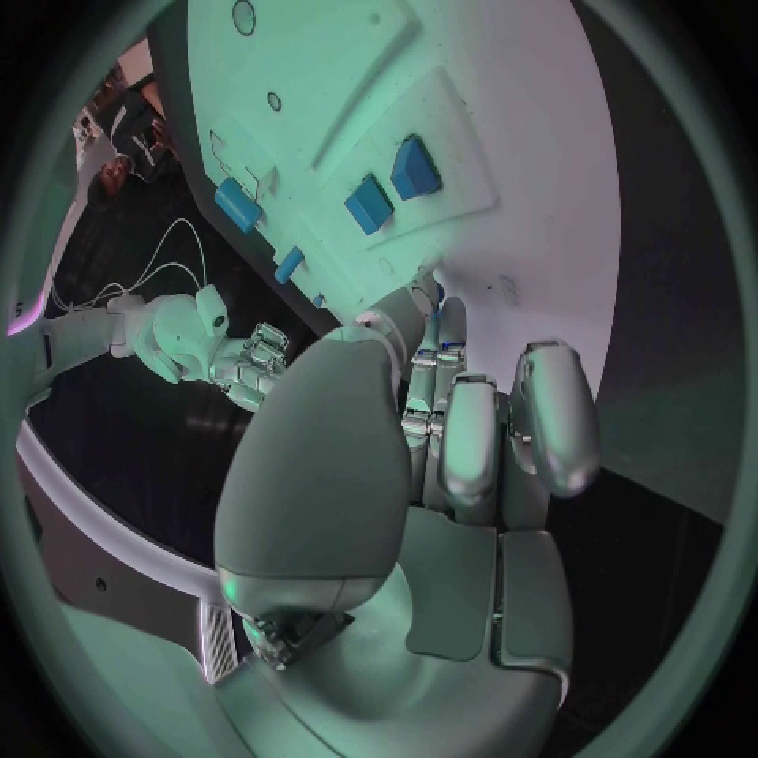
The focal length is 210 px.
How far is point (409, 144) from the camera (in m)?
0.071
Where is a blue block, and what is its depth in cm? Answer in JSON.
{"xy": [370, 206], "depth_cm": 10.3}
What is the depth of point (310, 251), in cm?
21.5
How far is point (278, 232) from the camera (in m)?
0.241
